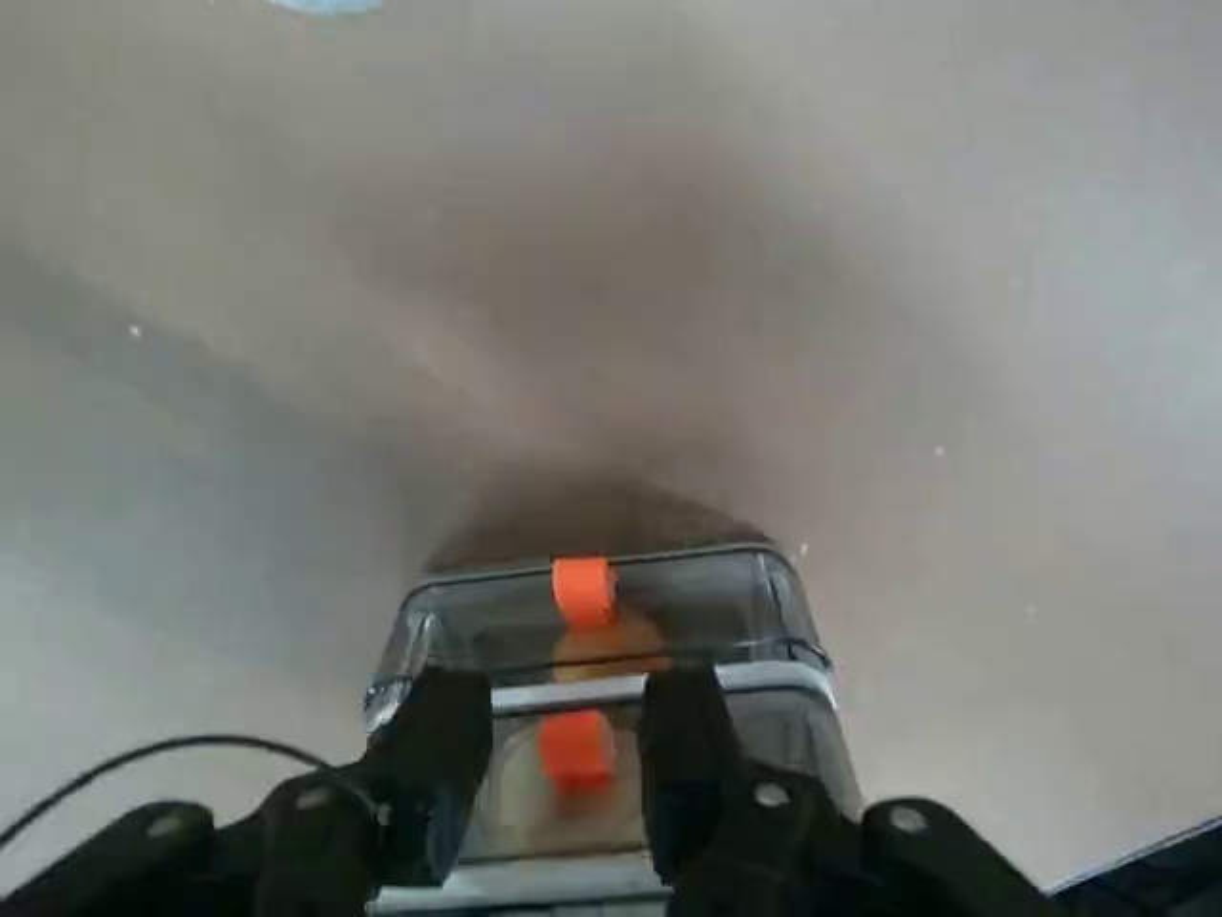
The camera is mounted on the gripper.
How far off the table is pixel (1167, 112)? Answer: It's 0.000 m up.
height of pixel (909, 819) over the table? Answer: It's 0.131 m up.
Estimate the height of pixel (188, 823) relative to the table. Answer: It's 0.132 m up.
